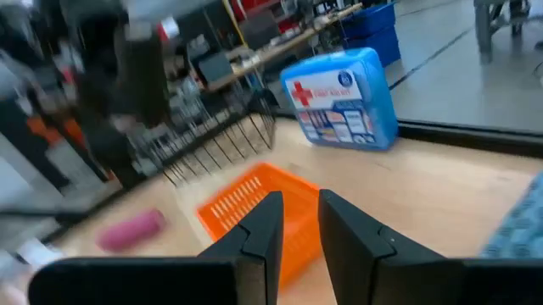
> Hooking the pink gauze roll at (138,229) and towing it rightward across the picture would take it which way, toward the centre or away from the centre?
toward the centre
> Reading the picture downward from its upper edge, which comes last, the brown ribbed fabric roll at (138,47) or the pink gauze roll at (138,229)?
the pink gauze roll
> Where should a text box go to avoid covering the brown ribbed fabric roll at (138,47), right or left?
right
